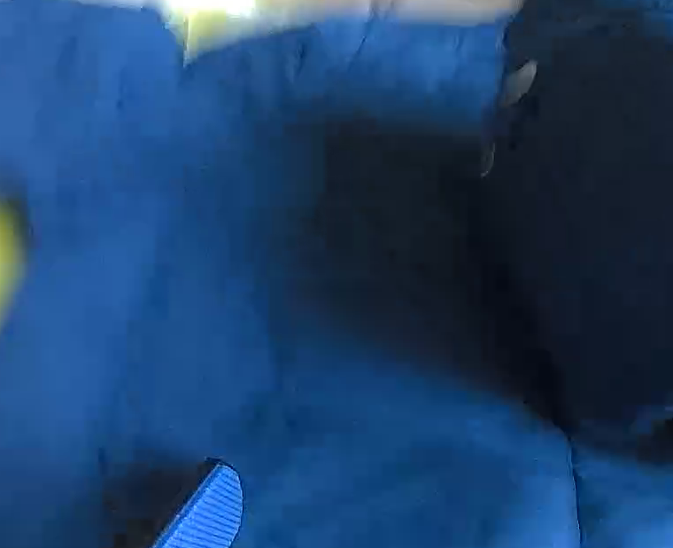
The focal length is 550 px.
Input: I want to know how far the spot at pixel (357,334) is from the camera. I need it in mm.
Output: 158
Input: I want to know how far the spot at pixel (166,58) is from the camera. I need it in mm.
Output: 216
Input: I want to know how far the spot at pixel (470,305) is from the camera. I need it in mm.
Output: 167
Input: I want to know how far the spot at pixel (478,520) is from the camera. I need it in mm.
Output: 124
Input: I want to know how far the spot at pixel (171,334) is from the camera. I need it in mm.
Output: 153
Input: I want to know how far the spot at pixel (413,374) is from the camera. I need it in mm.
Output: 151
